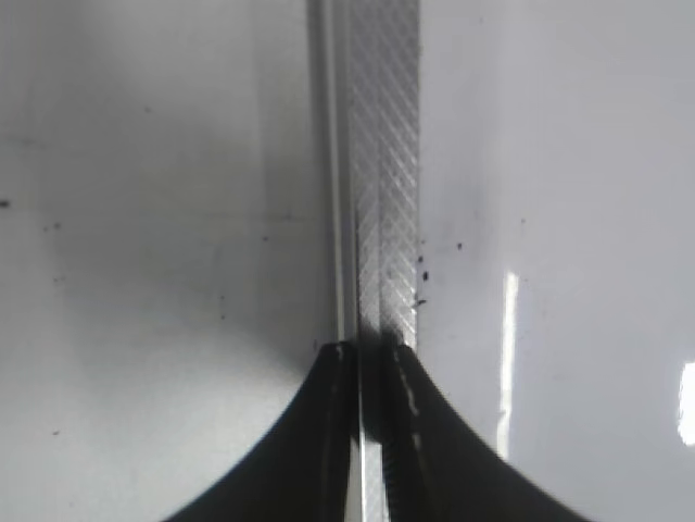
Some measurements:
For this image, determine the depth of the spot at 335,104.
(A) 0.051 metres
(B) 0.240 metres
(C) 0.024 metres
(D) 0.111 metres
D
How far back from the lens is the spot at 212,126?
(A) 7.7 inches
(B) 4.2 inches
B
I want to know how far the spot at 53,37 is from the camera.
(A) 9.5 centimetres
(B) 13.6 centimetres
A
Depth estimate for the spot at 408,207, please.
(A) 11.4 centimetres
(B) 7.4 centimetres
A
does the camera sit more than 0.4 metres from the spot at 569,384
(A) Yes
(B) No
B
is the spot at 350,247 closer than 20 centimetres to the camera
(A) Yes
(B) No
A
